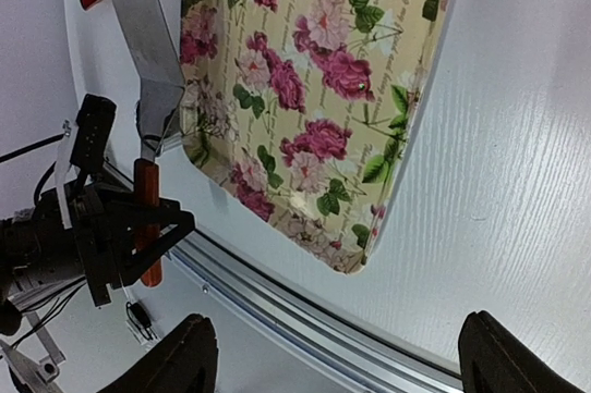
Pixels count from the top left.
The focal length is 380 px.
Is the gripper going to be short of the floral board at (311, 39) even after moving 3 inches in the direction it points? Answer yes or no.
Yes.
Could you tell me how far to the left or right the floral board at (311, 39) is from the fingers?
0.020 metres left or so.
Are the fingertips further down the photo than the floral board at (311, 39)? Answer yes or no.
Yes.
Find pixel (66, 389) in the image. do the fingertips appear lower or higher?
In the image, the fingertips appear higher than pixel (66, 389).
